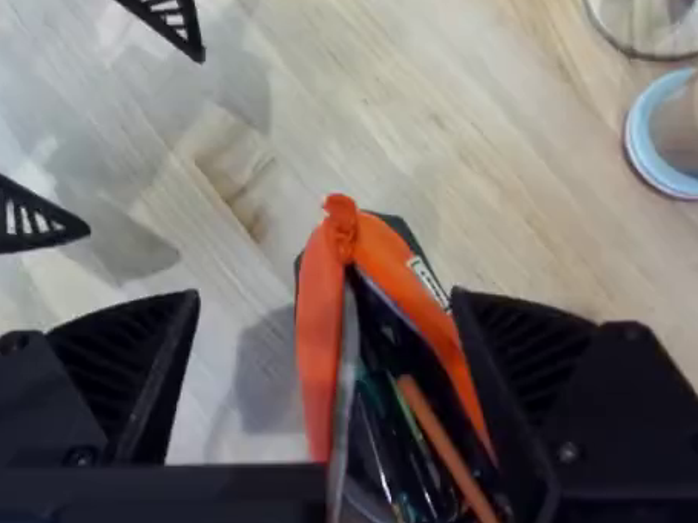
### Tell me which of the point at x=425, y=336 and the blue coaster at pixel x=643, y=129 is more distant from the lens.
the blue coaster at pixel x=643, y=129

### How far is the point at x=252, y=217 from me, looking through this camera?
372 millimeters

### From the camera, how far is the point at x=279, y=486?
97 millimeters

